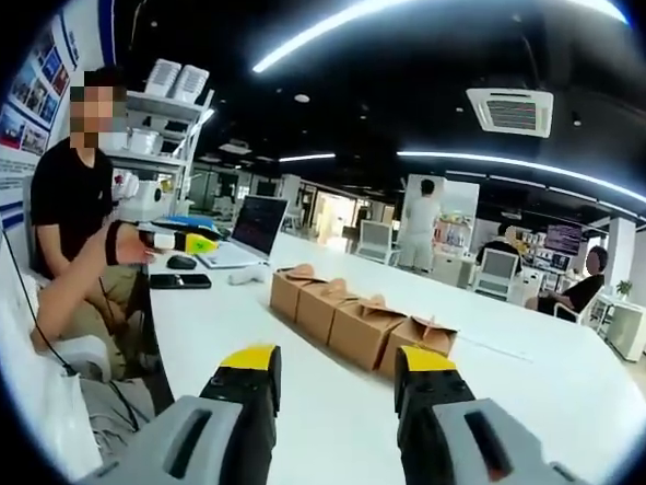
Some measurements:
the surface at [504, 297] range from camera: 6.5ft
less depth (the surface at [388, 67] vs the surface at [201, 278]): The surface at [201, 278]
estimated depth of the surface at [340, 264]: 3.7ft
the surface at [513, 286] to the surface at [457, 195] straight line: 7.6ft
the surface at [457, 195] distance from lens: 12.5ft
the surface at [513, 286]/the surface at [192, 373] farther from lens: The surface at [513, 286]
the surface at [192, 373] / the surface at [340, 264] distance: 3.1ft
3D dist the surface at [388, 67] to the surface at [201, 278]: 8.6ft
